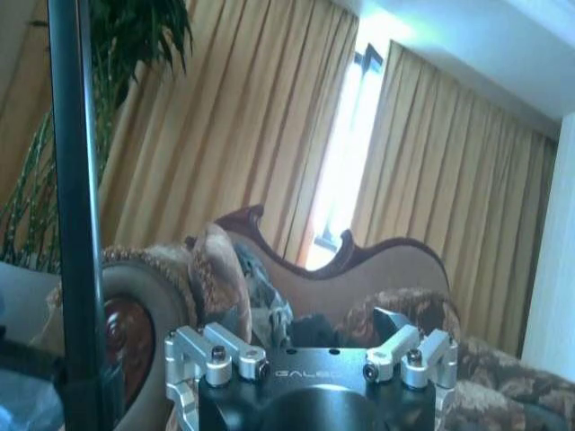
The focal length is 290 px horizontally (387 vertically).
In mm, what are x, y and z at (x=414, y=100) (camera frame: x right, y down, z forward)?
(1126, -817, 2671)

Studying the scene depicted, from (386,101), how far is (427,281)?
4.221 ft

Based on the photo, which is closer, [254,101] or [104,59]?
[104,59]

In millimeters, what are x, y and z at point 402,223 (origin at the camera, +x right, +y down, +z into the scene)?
(994, 27, 2610)

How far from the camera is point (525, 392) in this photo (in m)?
1.250

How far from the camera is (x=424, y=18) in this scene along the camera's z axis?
7.875ft

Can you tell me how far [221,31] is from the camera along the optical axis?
2298 mm

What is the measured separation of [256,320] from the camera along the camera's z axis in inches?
49.21

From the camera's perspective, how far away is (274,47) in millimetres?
2381

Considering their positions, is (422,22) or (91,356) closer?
(91,356)

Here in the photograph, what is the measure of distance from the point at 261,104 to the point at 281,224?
73.5 cm

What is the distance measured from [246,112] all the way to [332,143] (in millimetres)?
730

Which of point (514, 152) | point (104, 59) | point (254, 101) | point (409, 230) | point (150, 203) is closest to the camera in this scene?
point (104, 59)

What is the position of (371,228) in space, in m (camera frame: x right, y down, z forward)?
(0.694, 0.061, 2.543)

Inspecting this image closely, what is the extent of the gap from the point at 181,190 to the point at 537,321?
119.71 inches

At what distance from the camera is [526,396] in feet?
4.040

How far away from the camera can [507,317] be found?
2.945 meters

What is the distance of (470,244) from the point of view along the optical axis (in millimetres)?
2831

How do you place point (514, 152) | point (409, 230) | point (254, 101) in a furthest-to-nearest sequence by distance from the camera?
point (514, 152) > point (409, 230) > point (254, 101)

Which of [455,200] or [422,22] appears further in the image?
[455,200]

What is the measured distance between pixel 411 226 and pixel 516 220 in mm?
1216

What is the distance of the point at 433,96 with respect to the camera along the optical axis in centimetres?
271.0

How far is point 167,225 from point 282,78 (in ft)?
4.081
